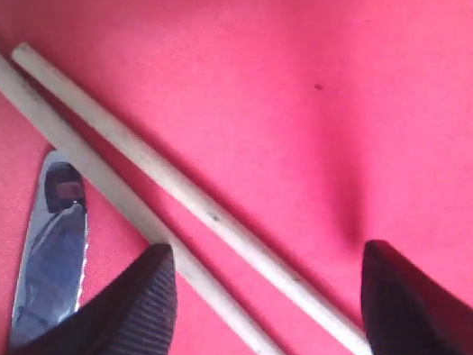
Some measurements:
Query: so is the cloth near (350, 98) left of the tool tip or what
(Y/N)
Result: N.
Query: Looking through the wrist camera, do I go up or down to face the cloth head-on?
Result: Up.
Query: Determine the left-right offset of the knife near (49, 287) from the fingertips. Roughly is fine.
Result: 0.06 meters to the left.
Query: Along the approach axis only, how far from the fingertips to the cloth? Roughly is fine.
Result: 0.01 meters.
